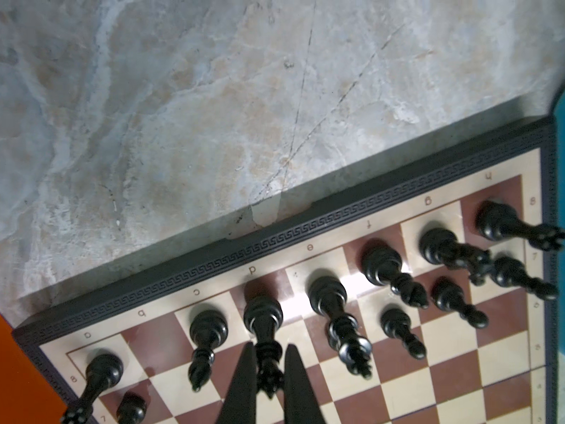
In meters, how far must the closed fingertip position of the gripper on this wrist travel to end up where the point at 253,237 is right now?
0.049

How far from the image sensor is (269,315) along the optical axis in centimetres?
11.1

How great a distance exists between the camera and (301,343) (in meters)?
0.134

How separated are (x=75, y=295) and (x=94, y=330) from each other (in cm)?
2.6

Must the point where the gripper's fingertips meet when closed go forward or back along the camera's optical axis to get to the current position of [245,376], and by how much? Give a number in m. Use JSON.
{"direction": "back", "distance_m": 0.019}

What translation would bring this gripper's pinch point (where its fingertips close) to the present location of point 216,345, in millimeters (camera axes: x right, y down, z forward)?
(-26, 8, 22)

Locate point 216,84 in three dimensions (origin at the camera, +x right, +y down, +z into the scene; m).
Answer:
(-0.032, -0.056, 0.112)

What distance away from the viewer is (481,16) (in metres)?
0.121

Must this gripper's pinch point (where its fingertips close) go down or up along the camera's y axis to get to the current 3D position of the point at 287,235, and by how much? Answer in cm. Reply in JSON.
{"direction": "up", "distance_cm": 4.2}

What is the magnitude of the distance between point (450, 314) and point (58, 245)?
22.1cm

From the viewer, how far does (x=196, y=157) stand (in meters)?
0.119

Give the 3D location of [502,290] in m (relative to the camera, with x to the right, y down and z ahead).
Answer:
(0.124, 0.041, 0.143)

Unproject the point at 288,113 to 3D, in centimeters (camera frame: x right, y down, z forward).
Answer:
(0.2, -4.5, 12.0)

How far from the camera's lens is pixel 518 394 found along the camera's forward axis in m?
0.167

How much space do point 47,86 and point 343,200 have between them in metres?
0.146

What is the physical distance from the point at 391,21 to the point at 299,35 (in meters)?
0.043

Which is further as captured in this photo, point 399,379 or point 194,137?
point 399,379

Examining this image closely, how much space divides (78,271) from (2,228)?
4.1cm

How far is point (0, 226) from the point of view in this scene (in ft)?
0.372

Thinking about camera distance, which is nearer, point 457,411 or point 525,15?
point 525,15

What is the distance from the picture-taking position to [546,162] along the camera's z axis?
0.414 ft

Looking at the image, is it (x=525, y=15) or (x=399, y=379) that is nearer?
(x=525, y=15)

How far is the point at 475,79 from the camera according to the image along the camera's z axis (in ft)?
0.420

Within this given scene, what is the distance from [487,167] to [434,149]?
0.024m

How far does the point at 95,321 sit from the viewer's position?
0.380 ft
